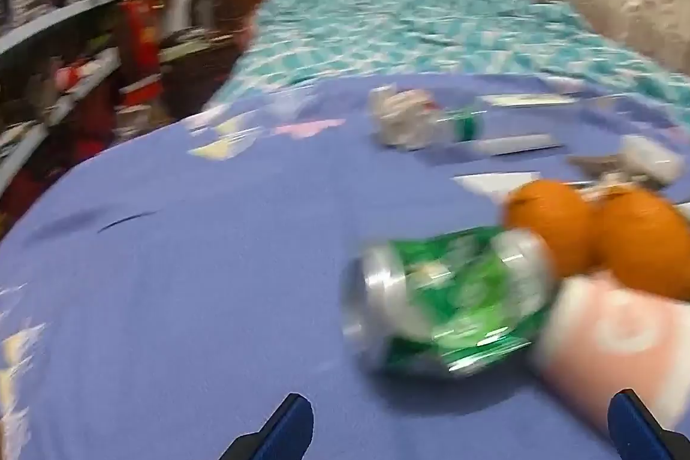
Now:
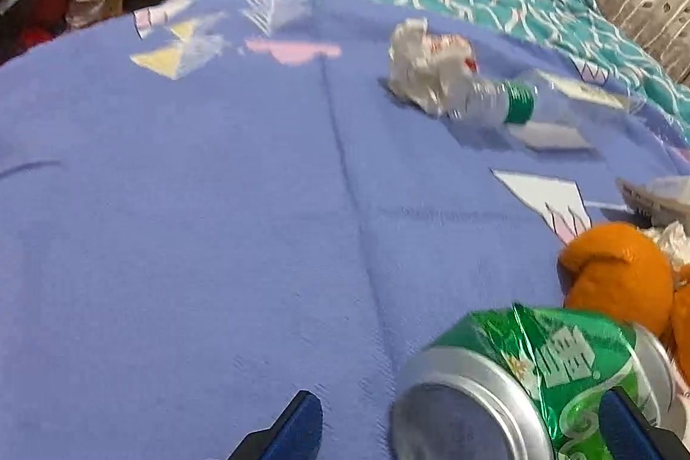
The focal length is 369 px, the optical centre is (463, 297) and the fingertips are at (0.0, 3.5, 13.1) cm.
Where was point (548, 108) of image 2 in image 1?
[499, 121]
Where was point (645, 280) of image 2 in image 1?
[545, 206]
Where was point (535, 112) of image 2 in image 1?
[487, 127]
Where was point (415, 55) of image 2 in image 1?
[383, 110]
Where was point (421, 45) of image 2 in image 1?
[388, 103]
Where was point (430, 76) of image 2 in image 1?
[399, 122]
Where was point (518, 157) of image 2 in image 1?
[482, 164]
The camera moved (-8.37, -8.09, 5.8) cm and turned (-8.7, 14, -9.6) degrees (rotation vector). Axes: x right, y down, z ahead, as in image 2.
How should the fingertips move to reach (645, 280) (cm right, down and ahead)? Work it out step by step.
In image 1: (545, 206)
Lens distortion: large, but it has little effect on this depth
Without the rotation = (545, 206) rotated by (8.7, -14, 9.6) degrees = (474, 155)
Parallax in x = 474 - 645 = -171 px
Pixels from centre = 474 - 463 = 11 px
Depth = (focal length * move right - pixels from centre * move ahead) / parallax = (369 * (-8.37) - 11 * 5.8) / (-171) = (-3088.53 - 63.8) / (-171) = -3152.33 / (-171) = 18.4 cm
Right of the camera ≈ 9.9 cm
Down from the camera ≈ -0.9 cm
Offset = (right, down, depth) - fingertips = (9.9, -0.9, 18.4) - (0.0, 3.5, 13.1) = (9.9, -4.4, 5.3) cm
Is that point where the fingertips would close? no
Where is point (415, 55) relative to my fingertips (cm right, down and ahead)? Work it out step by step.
In image 1: (383, 110)
Lens distortion: large, but it has little effect on this depth
Without the rotation = (383, 110) rotated by (8.7, -14, 9.6) degrees = (313, -9)
Parallax in x = 313 - 415 = -102 px
Pixels from centre = 313 - 463 = -150 px
Depth = (focal length * move right - pixels from centre * move ahead) / parallax = (369 * (-8.37) - (-150) * 5.8) / (-102) = (-3088.53 - (-870)) / (-102) = -2218.53 / (-102) = 21.8 cm
Right of the camera ≈ -3.4 cm
Down from the camera ≈ -17.1 cm
Offset = (right, down, depth) - fingertips = (-3.4, -17.1, 21.8) - (0.0, 3.5, 13.1) = (-3.4, -20.6, 8.7) cm
Is that point where the fingertips would close? no
